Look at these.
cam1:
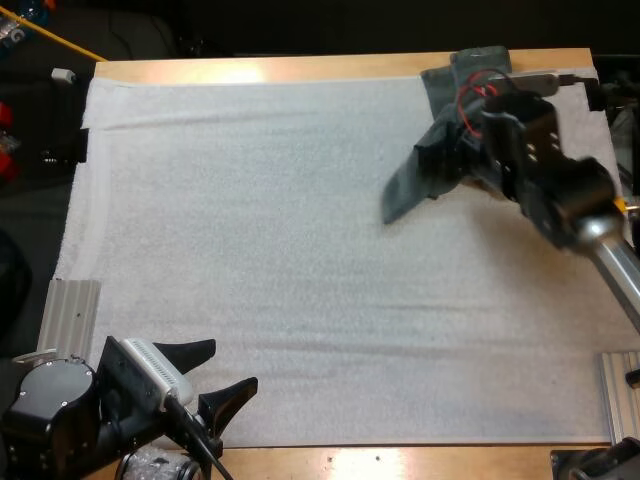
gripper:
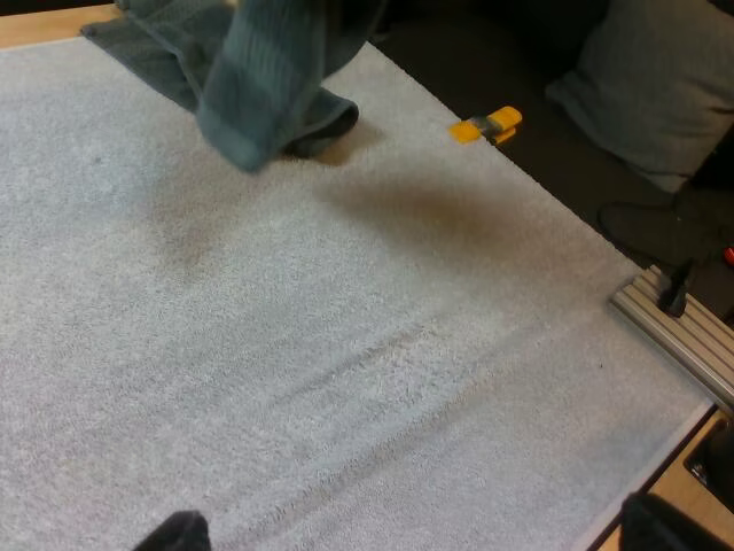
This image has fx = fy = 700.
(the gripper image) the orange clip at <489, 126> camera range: 30.7 inches
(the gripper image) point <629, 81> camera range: 47.0 inches
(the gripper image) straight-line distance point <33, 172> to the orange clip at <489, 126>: 18.4 inches
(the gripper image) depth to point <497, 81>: 51.8 inches
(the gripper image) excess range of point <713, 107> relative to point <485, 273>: 21.7 inches
